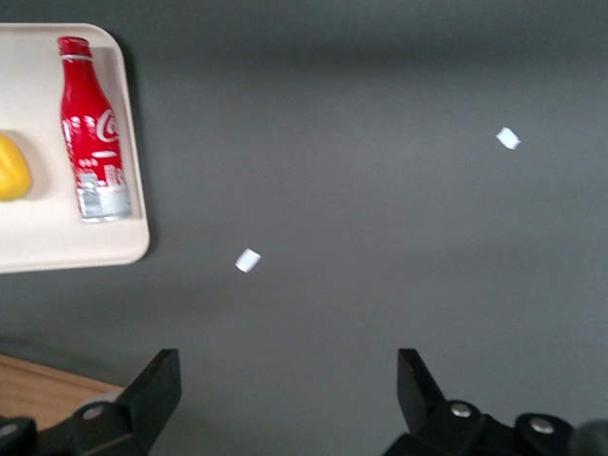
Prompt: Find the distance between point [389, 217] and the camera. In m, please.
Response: 0.489 m

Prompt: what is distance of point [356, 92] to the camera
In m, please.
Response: 0.448 m

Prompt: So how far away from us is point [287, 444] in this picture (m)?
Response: 0.554 m

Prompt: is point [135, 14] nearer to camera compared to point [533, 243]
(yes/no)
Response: yes

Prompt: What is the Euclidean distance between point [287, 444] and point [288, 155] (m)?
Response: 0.429 m

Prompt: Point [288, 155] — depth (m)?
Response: 0.455 m

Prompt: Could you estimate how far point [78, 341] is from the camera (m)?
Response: 0.480 m

